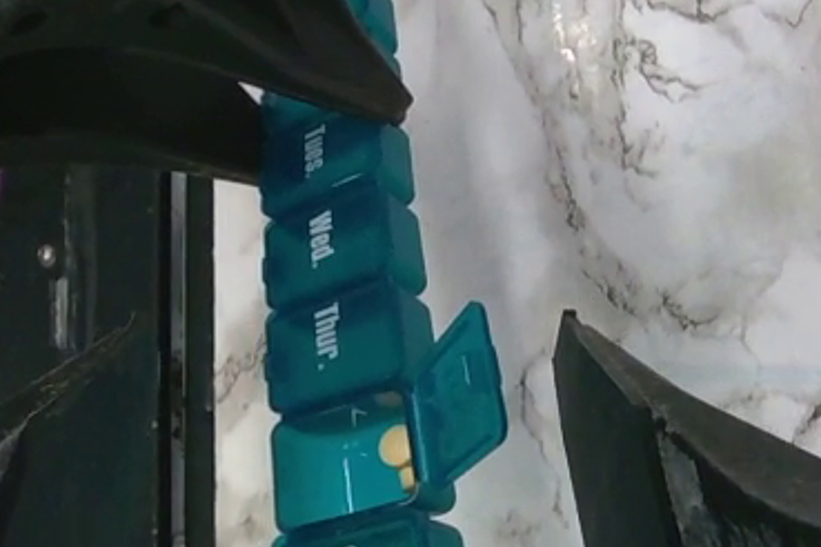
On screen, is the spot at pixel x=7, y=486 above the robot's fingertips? No.
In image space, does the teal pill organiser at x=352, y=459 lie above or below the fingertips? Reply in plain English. The teal pill organiser at x=352, y=459 appears below the fingertips in the picture.
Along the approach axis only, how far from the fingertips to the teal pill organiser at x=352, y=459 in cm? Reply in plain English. The forward offset of the teal pill organiser at x=352, y=459 from the gripper's fingertips along the tool axis is 0.6 cm.
